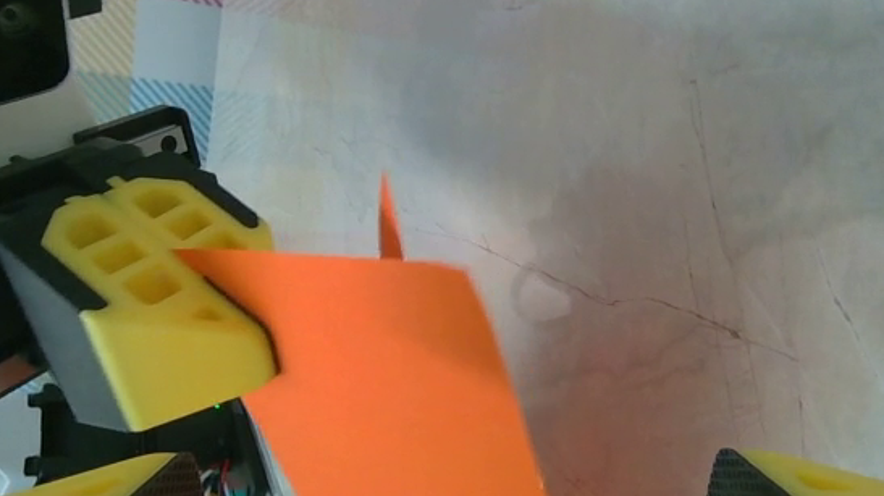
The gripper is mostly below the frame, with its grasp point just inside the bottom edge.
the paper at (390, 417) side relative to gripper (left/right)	left
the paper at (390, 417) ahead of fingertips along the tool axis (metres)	0.03
